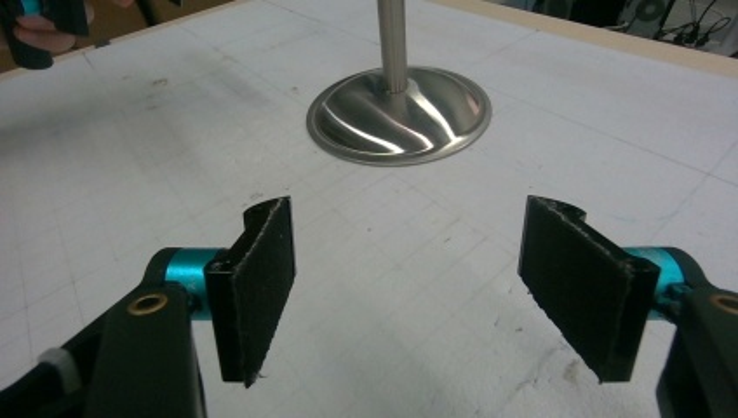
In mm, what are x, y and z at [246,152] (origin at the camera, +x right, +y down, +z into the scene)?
(-94, -43, 290)

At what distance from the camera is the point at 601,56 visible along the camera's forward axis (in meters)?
0.34

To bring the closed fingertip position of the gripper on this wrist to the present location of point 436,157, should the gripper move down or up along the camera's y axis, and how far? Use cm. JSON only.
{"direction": "up", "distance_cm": 4.1}

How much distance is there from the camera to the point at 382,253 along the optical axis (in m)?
0.21

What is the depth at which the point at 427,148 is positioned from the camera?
0.26m

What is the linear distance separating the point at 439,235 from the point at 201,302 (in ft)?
0.52

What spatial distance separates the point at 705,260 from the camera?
0.18 meters

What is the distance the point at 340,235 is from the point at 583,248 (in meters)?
0.16

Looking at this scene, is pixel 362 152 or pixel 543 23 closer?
pixel 362 152

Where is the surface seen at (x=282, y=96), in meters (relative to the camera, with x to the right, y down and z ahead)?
(-0.079, -0.103, 0.347)

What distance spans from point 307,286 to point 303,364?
4.1 cm

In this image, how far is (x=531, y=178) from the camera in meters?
0.24

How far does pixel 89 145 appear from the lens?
32.1 centimetres

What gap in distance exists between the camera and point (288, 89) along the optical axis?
1.166 ft

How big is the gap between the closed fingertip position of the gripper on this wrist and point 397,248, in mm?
99

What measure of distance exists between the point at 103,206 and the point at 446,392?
25.4cm

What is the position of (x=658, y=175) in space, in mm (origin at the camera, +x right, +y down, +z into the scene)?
(176, -20, 228)

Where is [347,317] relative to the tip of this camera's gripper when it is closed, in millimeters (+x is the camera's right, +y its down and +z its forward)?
(-19, 46, 70)

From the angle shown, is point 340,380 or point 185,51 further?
point 185,51

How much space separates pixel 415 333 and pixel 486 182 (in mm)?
112

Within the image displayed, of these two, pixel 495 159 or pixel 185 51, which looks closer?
pixel 495 159

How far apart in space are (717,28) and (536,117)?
2.00 m

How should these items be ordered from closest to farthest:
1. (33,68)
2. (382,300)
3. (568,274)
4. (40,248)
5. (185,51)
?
1. (568,274)
2. (382,300)
3. (40,248)
4. (33,68)
5. (185,51)

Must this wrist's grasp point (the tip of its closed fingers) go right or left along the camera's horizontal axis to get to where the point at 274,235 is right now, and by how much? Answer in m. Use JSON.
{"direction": "left", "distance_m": 0.030}

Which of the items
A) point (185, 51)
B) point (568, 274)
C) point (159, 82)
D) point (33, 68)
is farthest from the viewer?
point (185, 51)

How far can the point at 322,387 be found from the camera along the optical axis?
161 mm

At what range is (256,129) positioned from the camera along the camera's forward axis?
0.31 meters
